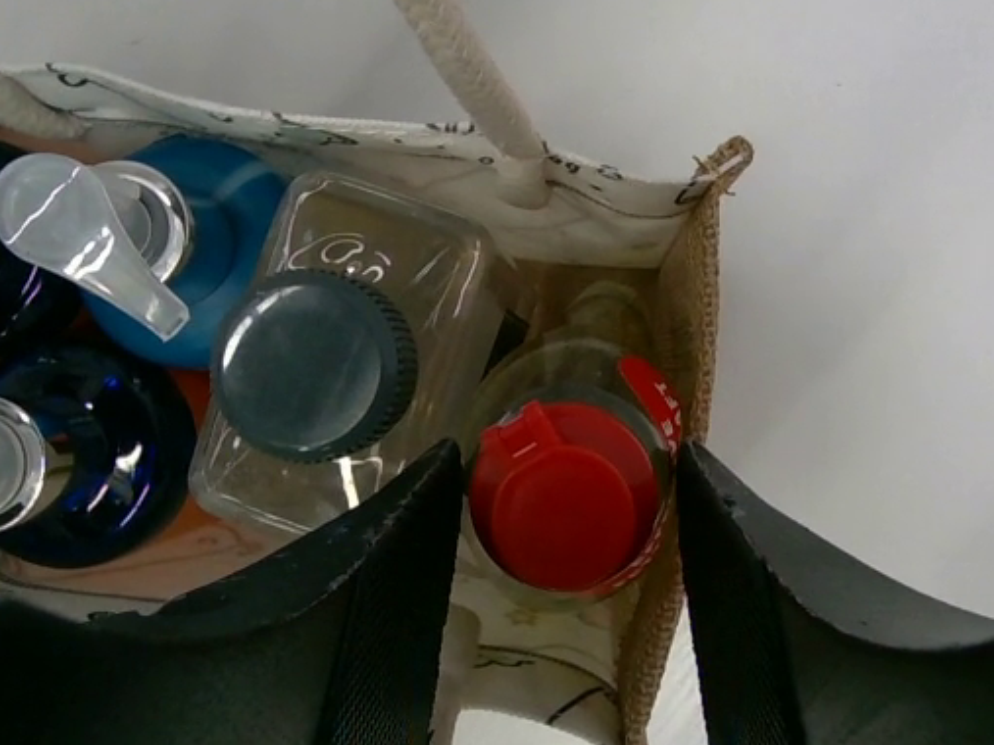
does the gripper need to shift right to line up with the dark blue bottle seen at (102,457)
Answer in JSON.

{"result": false}

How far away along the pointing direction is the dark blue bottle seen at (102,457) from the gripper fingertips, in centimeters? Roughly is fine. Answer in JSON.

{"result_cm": 1}

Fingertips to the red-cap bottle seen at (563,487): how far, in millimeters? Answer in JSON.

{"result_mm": 32}

